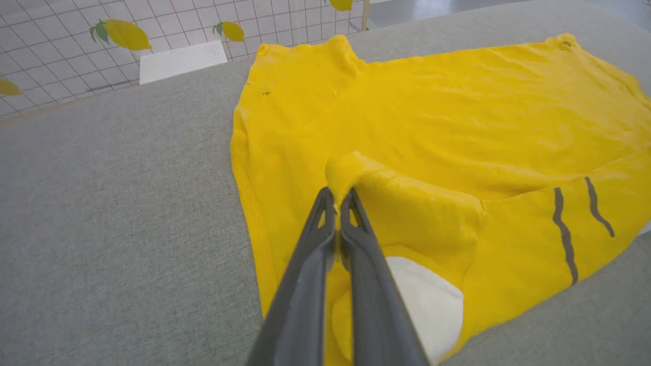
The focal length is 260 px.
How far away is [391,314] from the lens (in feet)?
0.19

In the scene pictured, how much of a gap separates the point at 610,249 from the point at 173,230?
31.7 centimetres

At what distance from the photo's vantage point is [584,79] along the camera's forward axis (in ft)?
0.93

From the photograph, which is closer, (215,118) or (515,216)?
(515,216)

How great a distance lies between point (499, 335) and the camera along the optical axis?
0.16 m

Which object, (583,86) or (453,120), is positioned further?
(583,86)

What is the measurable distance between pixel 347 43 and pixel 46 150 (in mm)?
337

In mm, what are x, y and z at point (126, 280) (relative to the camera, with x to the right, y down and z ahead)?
(-133, 66, 170)

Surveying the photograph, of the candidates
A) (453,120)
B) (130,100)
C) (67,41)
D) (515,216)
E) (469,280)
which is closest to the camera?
(469,280)

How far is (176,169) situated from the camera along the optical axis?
0.22 metres

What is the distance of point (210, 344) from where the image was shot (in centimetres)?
15.2

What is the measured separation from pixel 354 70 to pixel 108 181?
0.25m

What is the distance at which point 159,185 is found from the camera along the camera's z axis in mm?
208

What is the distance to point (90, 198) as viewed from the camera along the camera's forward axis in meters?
0.20

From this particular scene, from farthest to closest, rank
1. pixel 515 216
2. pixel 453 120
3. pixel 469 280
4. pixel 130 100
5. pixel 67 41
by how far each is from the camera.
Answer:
pixel 67 41 → pixel 130 100 → pixel 453 120 → pixel 515 216 → pixel 469 280

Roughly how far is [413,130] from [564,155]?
137 mm

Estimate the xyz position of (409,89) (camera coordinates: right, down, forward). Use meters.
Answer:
(0.087, -0.098, 0.263)

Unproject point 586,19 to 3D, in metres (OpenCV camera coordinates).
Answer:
(0.442, -0.276, 0.395)

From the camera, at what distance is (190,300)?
0.537 feet

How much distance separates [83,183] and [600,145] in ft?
1.54

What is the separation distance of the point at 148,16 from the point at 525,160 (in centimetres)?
83.6

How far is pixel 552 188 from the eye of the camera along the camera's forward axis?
0.19 m

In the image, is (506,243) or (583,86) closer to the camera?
(506,243)
